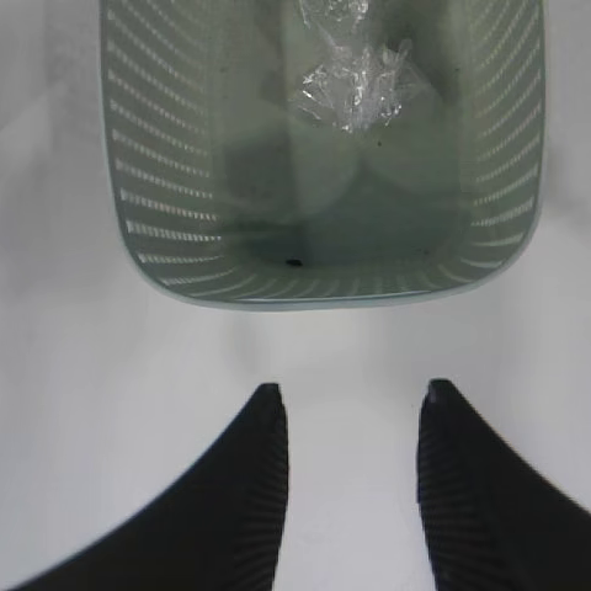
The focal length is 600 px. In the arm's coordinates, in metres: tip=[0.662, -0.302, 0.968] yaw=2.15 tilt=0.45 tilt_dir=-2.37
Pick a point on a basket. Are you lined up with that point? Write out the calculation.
Basket: at (329, 294)
Where the gripper would land: (375, 330)
Error right in the image ≈ -0.014 m
Error up in the image ≈ 0.019 m
Image right, in the arm's axes = (cos(yaw), sin(yaw)) = (cos(2.15), sin(2.15)) = (-0.547, 0.837)
Image up, in the arm's axes = (-sin(yaw), cos(yaw)) = (-0.837, -0.547)
Move = error right * image right + error up * image up = -0.014 * (-0.547, 0.837) + 0.019 * (-0.837, -0.547) = (-0.008, -0.022) m
Target = tip + move = (0.662, -0.302) + (-0.008, -0.022) = (0.654, -0.324) m
Distance to move = sqrt((-0.008)^2 + (-0.022)^2) = 0.023 m
Lined up (within 0.02 m)? 0.023 >= 0.02, so no
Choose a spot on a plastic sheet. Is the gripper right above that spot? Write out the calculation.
Plastic sheet: at (352, 80)
Where the gripper would land: (375, 330)
Error right in the image ≈ -0.008 m
Error up in the image ≈ 0.112 m
Image right, in the arm's axes = (cos(yaw), sin(yaw)) = (cos(2.15), sin(2.15)) = (-0.547, 0.837)
Image up, in the arm's axes = (-sin(yaw), cos(yaw)) = (-0.837, -0.547)
Move = error right * image right + error up * image up = -0.008 * (-0.547, 0.837) + 0.112 * (-0.837, -0.547) = (-0.089, -0.068) m
Target = tip + move = (0.662, -0.302) + (-0.089, -0.068) = (0.573, -0.370) m
Distance to move = sqrt((-0.089)^2 + (-0.068)^2) = 0.112 m
Lined up (within 0.02 m)? 0.112 >= 0.02, so no
